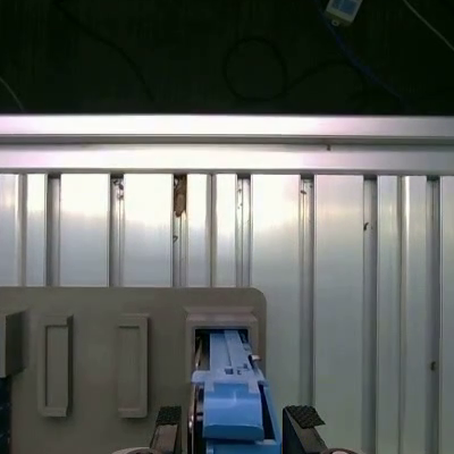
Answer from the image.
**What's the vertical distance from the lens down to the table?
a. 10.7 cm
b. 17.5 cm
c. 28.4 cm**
c

